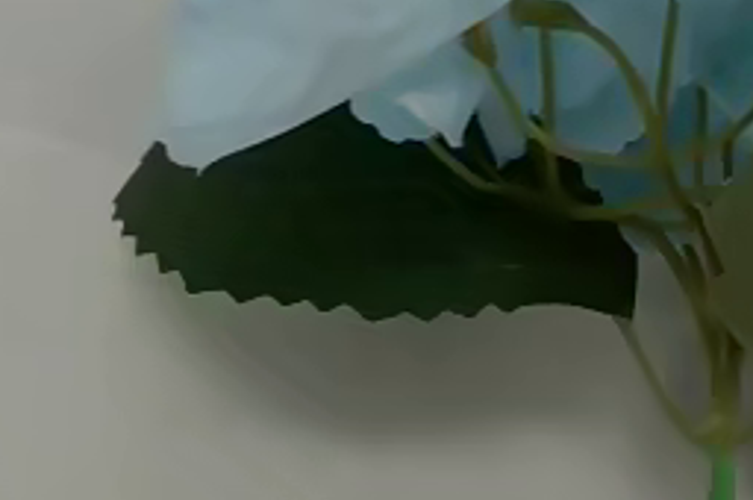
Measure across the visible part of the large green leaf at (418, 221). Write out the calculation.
True size ≈ 7.8 cm
Endpoints: (131, 182), (632, 250)
Apparent size = √((632 − 131)² + (250 − 182)²) = 506 px
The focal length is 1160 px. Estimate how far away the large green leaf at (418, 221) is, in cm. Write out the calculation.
Distance from the camera = focal length × true size / apparent size = 1160 × 7.8 / 506 = 17.9 cm
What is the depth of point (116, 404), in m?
0.198
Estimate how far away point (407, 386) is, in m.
0.210
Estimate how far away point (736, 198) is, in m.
0.145
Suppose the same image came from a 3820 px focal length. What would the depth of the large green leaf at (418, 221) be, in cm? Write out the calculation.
Distance from the camera = focal length × true size / apparent size = 3820 × 7.8 / 506 = 58.9 cm
